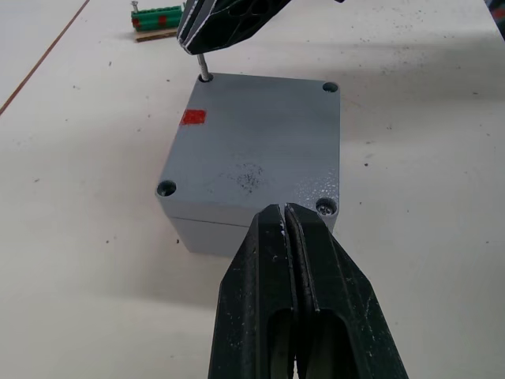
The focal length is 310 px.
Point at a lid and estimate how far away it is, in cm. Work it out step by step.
Location: (256, 149)
Endpoints: (172, 145), (338, 157)
Apparent size = √((338 - 172)² + (157 - 145)²) = 166 px
True size ≈ 6.8 cm
Depth = focal length × true size / apparent size = 310 × 6.8 / 166 = 12.7 cm
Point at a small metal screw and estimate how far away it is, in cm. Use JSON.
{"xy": [204, 69], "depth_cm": 15.1}
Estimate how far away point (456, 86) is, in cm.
23.6
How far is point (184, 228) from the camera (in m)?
0.14
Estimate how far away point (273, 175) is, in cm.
12.0
